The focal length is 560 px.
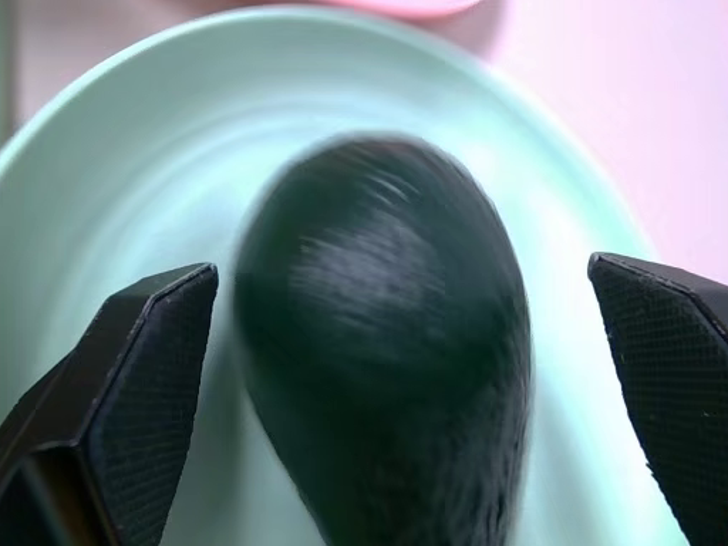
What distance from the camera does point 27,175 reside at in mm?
97

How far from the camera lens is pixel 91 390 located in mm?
62

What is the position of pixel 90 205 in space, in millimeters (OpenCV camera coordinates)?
(-55, -14, 110)

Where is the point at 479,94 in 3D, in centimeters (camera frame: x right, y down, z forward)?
(3.5, -5.5, 17.1)

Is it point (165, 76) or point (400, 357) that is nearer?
point (400, 357)

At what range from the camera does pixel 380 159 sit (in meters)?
0.10

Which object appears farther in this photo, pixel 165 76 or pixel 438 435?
pixel 165 76

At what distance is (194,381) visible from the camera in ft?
0.28

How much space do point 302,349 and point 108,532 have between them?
0.115ft

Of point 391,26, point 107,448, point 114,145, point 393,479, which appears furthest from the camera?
point 391,26

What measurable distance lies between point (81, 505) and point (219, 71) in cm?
9.9

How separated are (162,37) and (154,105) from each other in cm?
1.5

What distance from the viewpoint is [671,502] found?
8.3 centimetres

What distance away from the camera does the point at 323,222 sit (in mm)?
92

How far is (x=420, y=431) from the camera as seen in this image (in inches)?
3.30

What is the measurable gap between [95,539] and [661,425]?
0.255ft

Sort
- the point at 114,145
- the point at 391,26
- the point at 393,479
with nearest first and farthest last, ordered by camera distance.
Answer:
1. the point at 393,479
2. the point at 114,145
3. the point at 391,26

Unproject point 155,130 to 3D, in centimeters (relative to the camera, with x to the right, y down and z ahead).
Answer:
(-4.6, -3.2, 12.2)

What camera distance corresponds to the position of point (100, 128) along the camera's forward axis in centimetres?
10.8

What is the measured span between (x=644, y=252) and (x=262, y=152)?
0.426 feet

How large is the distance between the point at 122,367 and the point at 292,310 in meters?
0.03

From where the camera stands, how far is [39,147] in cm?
9.7

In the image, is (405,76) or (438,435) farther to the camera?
(405,76)
